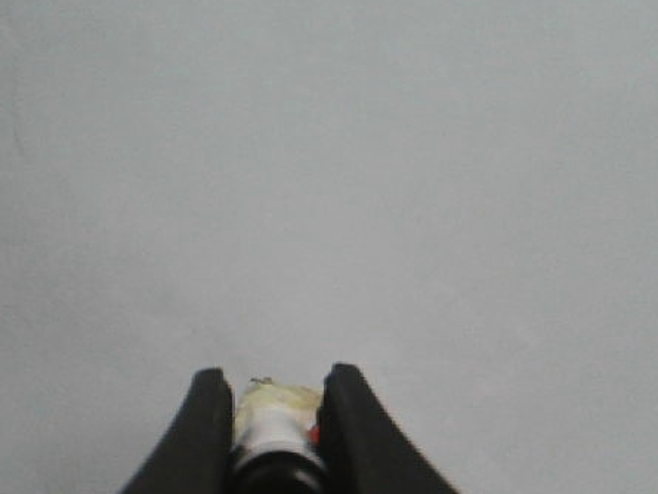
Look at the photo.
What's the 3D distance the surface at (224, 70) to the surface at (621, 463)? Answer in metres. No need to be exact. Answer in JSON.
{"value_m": 0.18}
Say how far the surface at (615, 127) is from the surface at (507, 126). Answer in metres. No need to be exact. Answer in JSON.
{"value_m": 0.03}
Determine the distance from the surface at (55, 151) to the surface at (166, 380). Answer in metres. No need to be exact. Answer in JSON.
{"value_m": 0.11}
